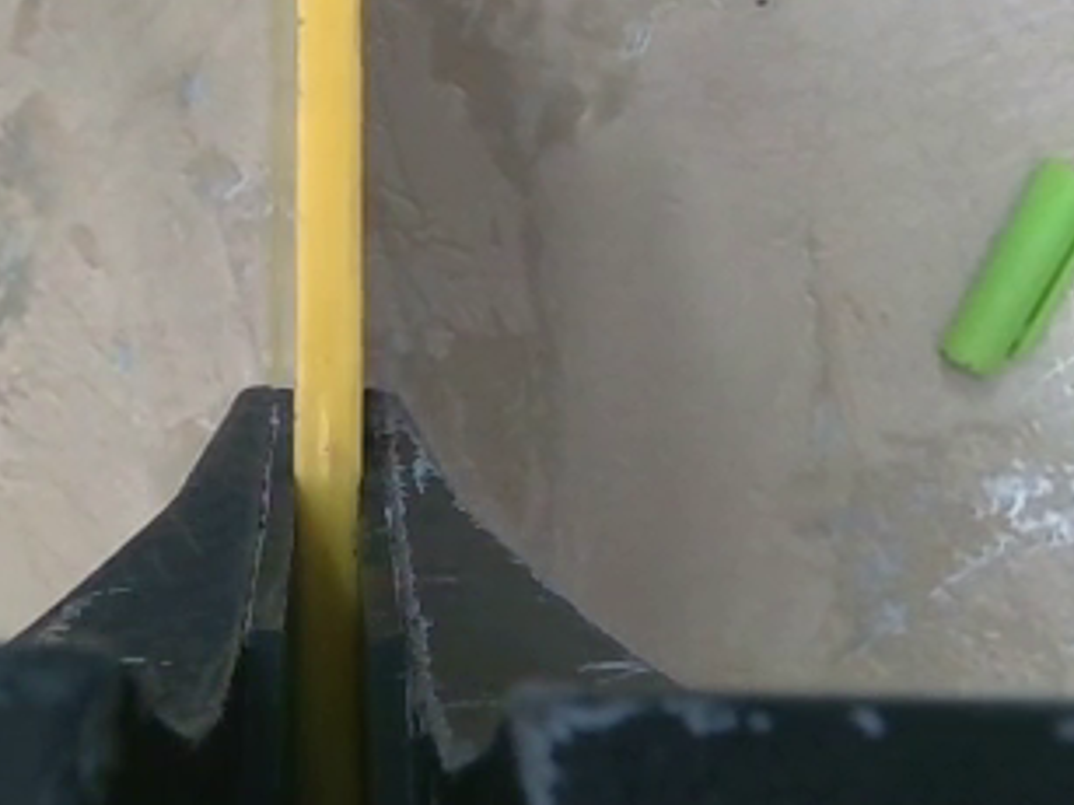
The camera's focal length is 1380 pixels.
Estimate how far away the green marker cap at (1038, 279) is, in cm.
24.6
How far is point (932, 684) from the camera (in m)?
0.261
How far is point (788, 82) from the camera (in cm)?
28.4
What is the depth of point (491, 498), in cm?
30.0
